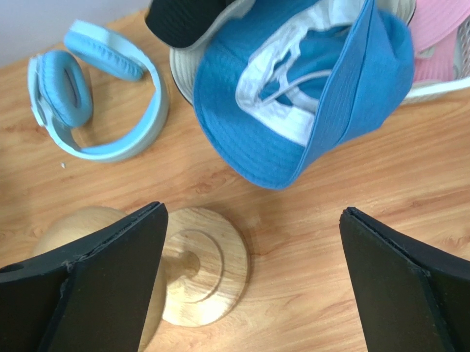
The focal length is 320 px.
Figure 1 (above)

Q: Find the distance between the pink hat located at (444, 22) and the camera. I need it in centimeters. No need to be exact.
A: 36
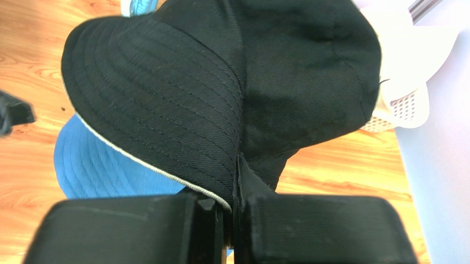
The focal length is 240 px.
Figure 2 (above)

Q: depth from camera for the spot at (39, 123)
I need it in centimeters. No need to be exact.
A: 35
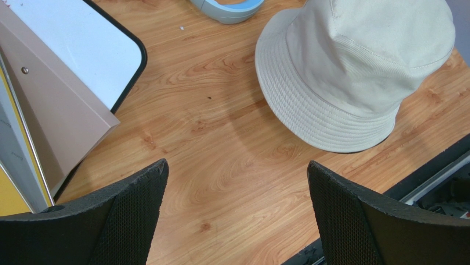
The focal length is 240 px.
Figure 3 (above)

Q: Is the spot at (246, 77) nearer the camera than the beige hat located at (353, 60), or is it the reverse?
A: beige hat located at (353, 60)
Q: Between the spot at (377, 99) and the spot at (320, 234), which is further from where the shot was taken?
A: spot at (377, 99)
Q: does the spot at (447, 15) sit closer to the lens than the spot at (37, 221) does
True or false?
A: False
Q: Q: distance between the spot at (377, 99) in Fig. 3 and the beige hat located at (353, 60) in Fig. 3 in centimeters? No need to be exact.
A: 7
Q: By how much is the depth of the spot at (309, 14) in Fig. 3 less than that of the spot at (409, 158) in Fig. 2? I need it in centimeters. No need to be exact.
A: 24
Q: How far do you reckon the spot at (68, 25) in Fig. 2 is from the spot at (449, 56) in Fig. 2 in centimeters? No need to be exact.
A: 76
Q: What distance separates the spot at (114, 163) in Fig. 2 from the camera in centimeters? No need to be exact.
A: 19
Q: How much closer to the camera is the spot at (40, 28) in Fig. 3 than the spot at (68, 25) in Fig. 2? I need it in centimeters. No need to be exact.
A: 15
